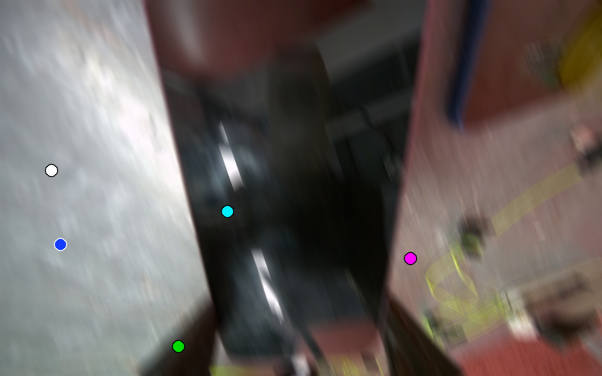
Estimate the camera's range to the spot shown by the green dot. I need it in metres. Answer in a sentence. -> Its depth is about 0.067m.
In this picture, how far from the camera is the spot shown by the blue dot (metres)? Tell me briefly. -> 0.091m from the camera.
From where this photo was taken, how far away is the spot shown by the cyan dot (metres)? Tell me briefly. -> Estimated at 0.072m.
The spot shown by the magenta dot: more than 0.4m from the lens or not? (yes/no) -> No
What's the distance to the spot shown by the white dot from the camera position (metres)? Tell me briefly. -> Depth: 0.075m.
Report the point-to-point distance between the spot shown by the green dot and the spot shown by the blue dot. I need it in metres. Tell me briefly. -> About 0.073m, straight-line.
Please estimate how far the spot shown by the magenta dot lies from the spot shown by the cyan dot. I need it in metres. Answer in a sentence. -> The distance is about 0.158m.
